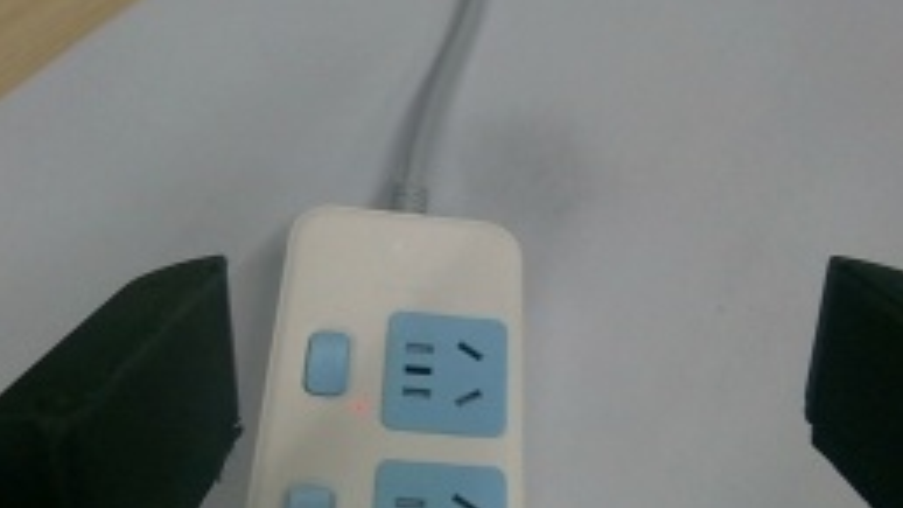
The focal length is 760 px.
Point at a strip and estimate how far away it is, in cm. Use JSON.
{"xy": [404, 460], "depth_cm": 19.9}
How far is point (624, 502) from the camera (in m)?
0.234
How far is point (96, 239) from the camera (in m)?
0.246
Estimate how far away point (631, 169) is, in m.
0.291
